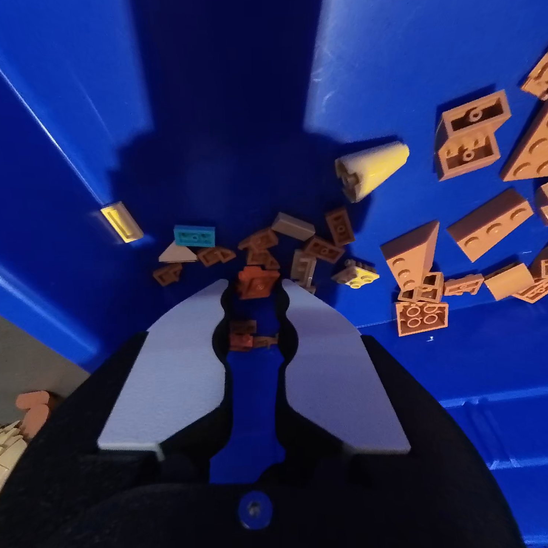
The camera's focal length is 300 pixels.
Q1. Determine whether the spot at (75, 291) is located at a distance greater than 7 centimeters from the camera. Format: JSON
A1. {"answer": true}

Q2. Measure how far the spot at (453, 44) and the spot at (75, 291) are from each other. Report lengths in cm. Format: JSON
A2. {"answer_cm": 13.1}

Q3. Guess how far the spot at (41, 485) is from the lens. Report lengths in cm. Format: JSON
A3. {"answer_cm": 4.9}

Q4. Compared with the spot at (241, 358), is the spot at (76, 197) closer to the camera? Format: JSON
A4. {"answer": true}

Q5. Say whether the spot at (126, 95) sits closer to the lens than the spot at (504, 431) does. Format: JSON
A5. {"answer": true}

